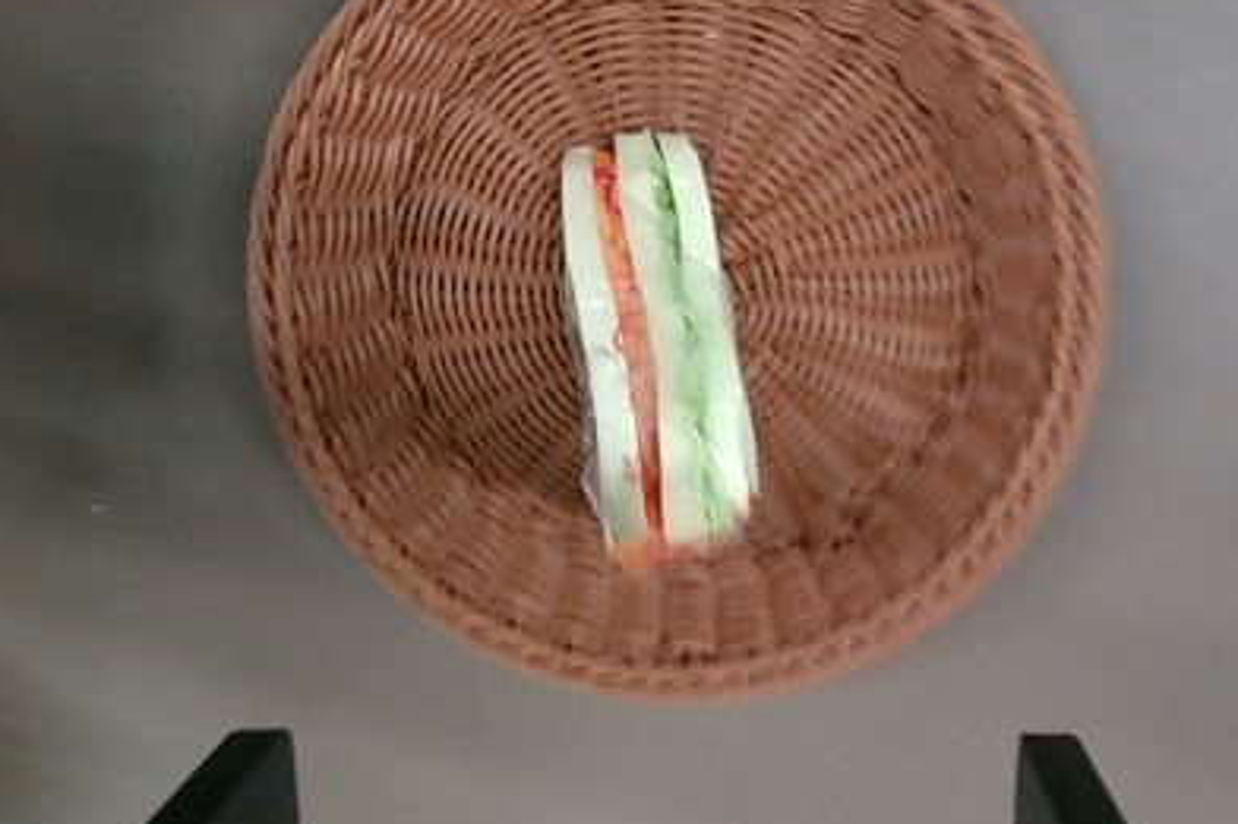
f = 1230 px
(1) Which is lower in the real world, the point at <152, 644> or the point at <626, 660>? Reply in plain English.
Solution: It's the point at <152, 644>.
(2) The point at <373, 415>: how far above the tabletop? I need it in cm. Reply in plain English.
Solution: Its height is 2.5 cm.
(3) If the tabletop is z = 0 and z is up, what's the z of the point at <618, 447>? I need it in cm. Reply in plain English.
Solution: Its height is 10.0 cm.
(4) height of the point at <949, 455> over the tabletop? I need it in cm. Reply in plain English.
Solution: It's 2.0 cm up.
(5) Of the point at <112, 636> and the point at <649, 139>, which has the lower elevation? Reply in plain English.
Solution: It's the point at <112, 636>.
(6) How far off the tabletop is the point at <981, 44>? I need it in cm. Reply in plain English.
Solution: Its height is 5.5 cm.
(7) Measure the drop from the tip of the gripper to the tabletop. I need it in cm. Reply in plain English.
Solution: I'd estimate 31.5 cm.
